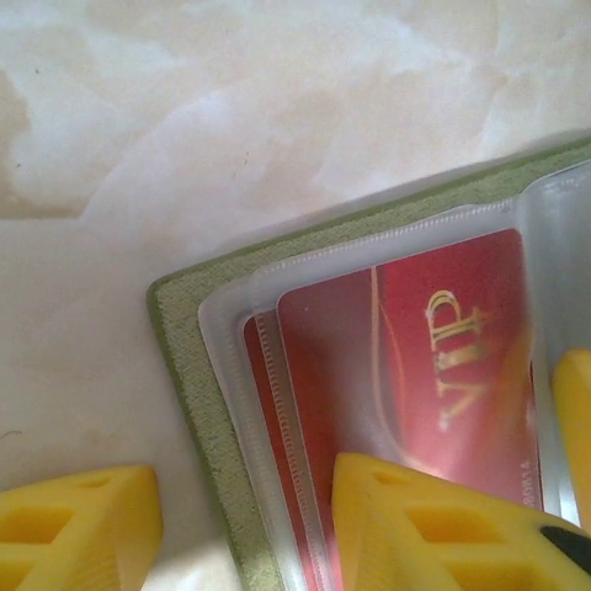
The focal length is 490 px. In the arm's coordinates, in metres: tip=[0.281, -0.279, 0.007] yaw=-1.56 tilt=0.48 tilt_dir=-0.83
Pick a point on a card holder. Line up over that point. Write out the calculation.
Card holder: at (571, 221)
Spot straight below the gripper: (235, 471)
Gap right in the picture ≈ 0.084 m
Gap up in the picture ≈ 0.050 m
Picture right, in the arm's axes = (cos(yaw), sin(yaw)) = (cos(-1.56), sin(-1.56)) = (0.011, -1.000)
Picture up, in the arm's axes = (-sin(yaw), cos(yaw)) = (1.000, 0.011)
Move = gap right · picture right + gap up · picture up = 0.084 · (0.011, -1.000) + 0.050 · (1.000, 0.011) = (0.051, -0.083) m
Goal = tip + move = (0.281, -0.279) + (0.051, -0.083) = (0.332, -0.362) m
Distance to move = √(0.051² + (-0.083)²) = 0.097 m
Lined up before the move (within 0.02 m)? 0.097 ≥ 0.02, so no
